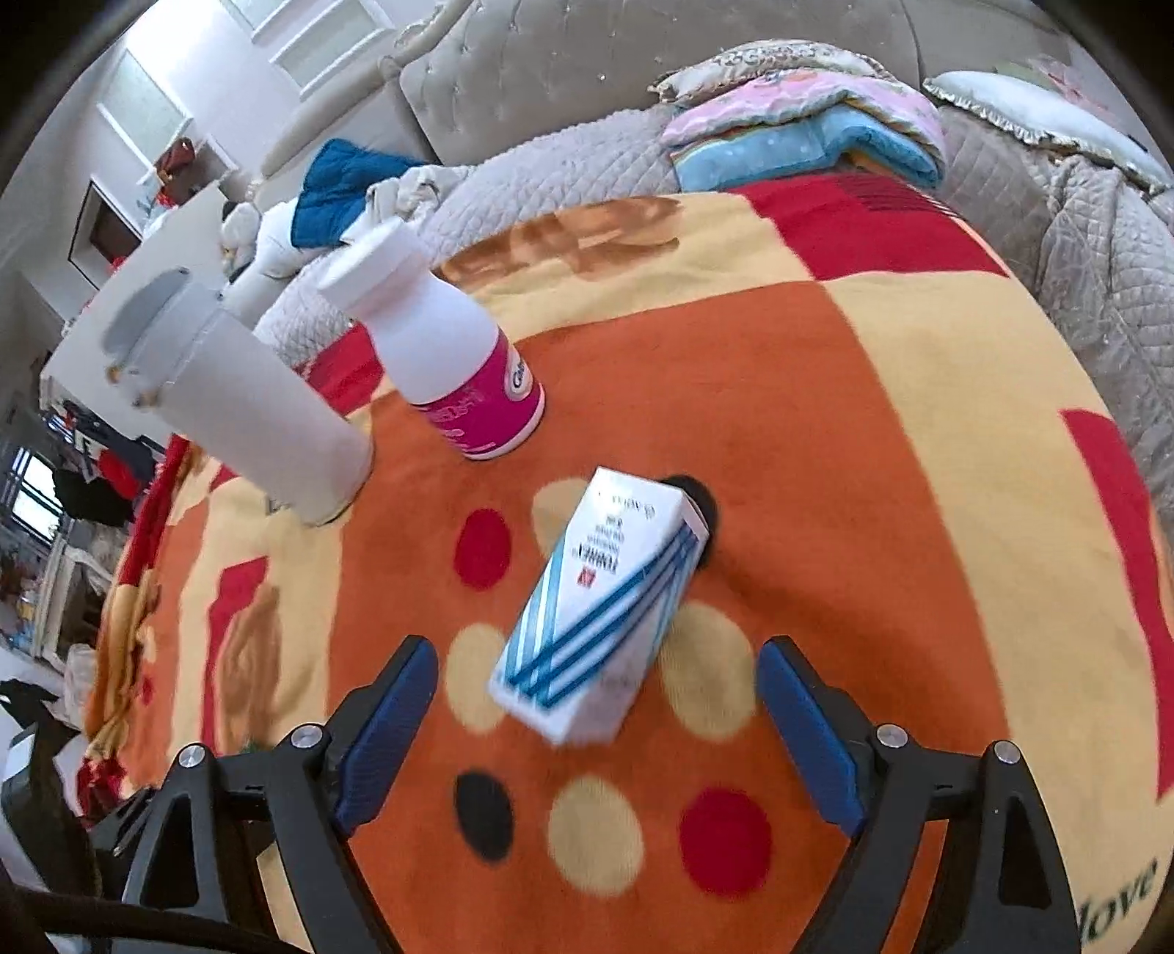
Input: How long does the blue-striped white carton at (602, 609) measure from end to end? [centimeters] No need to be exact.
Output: 7 centimeters
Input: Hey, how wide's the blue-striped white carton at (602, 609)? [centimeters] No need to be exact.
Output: 4 centimeters
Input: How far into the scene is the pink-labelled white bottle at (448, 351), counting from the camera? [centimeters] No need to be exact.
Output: 15 centimeters
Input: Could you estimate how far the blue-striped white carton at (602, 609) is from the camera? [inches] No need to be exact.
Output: 4 inches
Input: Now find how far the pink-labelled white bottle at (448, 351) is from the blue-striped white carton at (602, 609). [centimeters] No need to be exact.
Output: 11 centimeters
